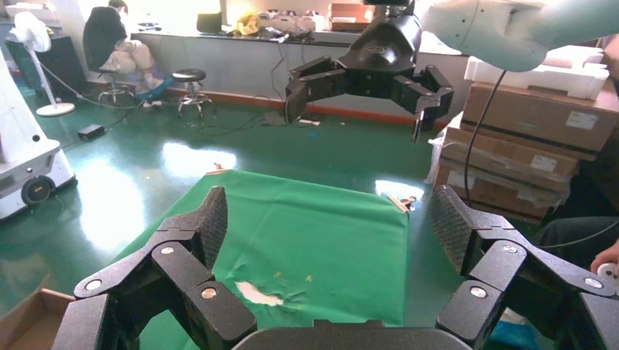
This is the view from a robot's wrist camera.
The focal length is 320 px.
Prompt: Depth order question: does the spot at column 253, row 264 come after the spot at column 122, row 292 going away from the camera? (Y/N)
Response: Y

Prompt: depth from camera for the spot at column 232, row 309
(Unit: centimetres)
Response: 8 cm

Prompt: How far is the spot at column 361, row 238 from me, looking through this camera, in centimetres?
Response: 70 cm

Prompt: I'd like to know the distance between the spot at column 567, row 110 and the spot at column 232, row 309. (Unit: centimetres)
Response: 181 cm

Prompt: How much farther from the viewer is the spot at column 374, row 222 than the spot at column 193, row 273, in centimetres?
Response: 65 cm

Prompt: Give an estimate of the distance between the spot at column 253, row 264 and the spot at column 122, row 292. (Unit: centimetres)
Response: 56 cm

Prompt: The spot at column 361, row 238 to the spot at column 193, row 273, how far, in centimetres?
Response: 64 cm

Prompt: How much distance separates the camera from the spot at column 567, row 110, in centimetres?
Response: 141 cm

